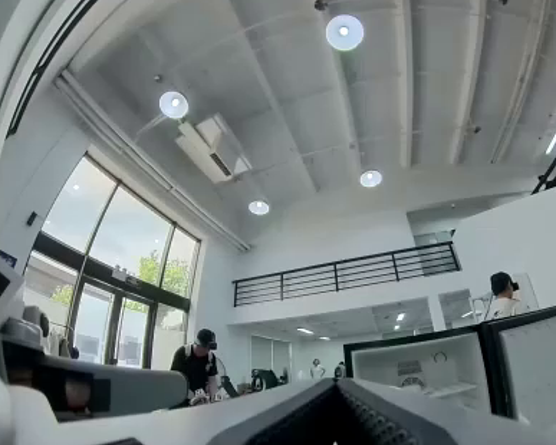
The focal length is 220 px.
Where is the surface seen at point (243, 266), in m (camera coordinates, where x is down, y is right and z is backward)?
(1.161, -0.959, -5.950)

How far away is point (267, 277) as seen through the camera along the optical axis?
212.33 inches

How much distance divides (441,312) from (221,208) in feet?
18.890

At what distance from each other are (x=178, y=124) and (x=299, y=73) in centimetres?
236.6

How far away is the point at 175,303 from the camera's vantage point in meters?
4.379

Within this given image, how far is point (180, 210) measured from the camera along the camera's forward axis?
4.922 metres

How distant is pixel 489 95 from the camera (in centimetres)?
310.4

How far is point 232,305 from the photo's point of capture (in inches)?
211.34

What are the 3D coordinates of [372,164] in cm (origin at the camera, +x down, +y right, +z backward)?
(-157.4, 232.8, -523.7)

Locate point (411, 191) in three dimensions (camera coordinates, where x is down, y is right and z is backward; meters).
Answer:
(-0.922, 3.282, -4.858)

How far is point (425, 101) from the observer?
3790mm

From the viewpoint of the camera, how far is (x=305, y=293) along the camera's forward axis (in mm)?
4757

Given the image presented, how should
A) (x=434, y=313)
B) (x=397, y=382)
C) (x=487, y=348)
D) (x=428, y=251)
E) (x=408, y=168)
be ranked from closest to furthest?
(x=487, y=348) < (x=397, y=382) < (x=434, y=313) < (x=428, y=251) < (x=408, y=168)

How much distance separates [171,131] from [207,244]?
2617 mm

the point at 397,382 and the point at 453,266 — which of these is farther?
the point at 453,266

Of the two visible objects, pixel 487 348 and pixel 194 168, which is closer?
pixel 487 348

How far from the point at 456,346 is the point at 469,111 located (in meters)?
5.342

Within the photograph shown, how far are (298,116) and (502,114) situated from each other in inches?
184.01

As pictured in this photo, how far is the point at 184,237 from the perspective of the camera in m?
5.294

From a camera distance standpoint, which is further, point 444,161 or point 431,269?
point 444,161

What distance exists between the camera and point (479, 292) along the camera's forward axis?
2.572 metres

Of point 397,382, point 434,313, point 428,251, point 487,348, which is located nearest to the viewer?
point 487,348

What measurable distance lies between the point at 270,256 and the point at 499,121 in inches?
261.74
